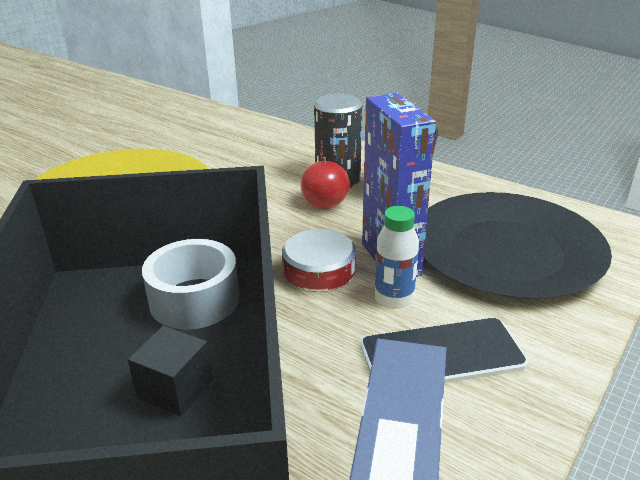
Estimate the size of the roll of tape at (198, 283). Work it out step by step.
True span: about 9.3 cm
Edges: (146, 289), (237, 279)
Span in pixels = sqrt((237 - 146)^2 + (289 - 279)^2) = 92 px
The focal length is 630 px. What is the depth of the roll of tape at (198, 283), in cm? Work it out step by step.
Distance = focal length * true span / span in pixels = 630 * 9.3 / 92 = 63.7 cm
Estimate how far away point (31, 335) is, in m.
0.65
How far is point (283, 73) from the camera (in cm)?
348.0
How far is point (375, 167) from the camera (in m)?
0.69
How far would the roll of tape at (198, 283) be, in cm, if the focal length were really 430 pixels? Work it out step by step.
Distance = focal length * true span / span in pixels = 430 * 9.3 / 92 = 43.5 cm
